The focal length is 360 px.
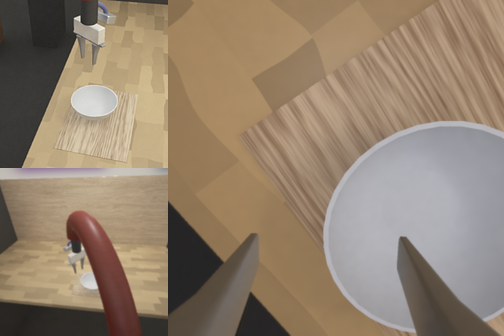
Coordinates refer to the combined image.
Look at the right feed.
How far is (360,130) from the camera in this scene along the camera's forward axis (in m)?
0.25

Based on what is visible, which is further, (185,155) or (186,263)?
(186,263)

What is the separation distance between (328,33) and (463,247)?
0.591 ft

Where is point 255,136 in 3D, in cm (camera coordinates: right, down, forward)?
(-5.7, -2.2, 25.0)

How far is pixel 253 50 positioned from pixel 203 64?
0.03 meters

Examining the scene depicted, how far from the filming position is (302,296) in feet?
0.95

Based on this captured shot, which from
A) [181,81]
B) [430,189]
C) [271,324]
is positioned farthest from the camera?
[271,324]

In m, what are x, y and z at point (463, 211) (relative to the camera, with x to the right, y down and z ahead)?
(0.094, 0.032, 0.266)

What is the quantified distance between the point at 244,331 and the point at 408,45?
1.36 meters

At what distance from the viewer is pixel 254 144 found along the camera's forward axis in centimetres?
25.2

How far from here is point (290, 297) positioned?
291 millimetres

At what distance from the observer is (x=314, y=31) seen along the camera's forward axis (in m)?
0.23

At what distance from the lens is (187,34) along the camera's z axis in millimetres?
232

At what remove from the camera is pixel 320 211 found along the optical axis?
268mm

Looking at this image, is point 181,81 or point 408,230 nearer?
point 181,81

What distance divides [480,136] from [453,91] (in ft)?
0.14

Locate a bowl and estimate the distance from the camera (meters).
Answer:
(447, 215), 0.267 meters

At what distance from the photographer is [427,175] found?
0.26 meters
